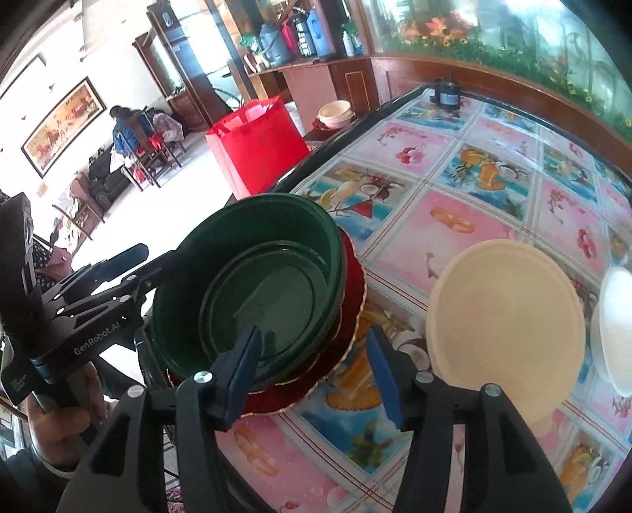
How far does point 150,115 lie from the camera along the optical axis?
207.0cm

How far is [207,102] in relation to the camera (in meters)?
2.65

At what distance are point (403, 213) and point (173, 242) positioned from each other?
180.0cm

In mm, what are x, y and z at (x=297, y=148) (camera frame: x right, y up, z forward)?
(-48, 349, 657)

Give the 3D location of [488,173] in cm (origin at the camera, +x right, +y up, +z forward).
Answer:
(24.0, 13.0, 25.3)

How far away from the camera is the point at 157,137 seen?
2.10 meters

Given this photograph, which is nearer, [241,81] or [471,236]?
[471,236]

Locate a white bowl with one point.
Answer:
[616,331]

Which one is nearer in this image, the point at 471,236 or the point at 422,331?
the point at 422,331

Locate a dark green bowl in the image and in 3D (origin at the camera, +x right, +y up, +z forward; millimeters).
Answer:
(256, 292), at (-53, -23, 221)

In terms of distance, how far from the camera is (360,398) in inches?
6.62

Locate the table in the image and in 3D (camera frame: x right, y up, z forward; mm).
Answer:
(474, 165), at (226, 143, 267)

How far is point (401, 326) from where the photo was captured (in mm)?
191

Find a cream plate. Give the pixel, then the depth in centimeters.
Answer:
(505,315), 16.3 centimeters

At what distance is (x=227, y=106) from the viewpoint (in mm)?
2927

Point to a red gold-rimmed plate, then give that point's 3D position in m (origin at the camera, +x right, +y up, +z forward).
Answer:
(351, 315), at (0.026, -0.033, 0.161)

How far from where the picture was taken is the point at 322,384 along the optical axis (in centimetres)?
18.2

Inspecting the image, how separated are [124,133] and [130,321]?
2.95 m

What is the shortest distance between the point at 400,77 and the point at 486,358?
1.39 m

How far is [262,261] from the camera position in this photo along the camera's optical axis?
9.24 inches

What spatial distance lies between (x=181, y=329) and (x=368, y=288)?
0.580 feet
